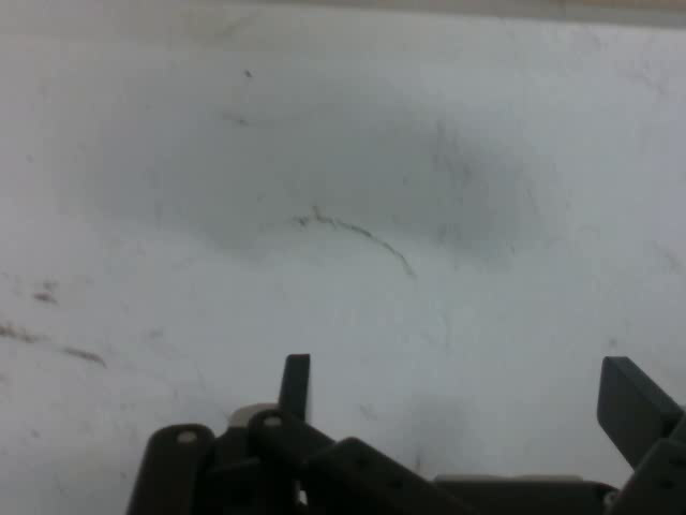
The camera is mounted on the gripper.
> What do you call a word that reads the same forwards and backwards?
A word that reads the same forwards and backwards is called a palindrome.
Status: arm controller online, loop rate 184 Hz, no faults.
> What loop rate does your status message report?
The status message reports a loop rate of 184 Hz.
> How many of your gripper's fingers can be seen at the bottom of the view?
Two of my gripper's fingers can be seen.
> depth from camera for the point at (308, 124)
Roughly 24.9 cm.
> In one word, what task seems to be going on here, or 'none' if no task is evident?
None
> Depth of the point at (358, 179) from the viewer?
Roughly 25.1 cm.
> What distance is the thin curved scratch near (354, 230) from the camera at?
Roughly 25.4 cm.
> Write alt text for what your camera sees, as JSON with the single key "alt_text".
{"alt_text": "A black robot gripper over a pale, scuffed surface with dark marks."}
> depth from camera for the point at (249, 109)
Roughly 24.8 cm.
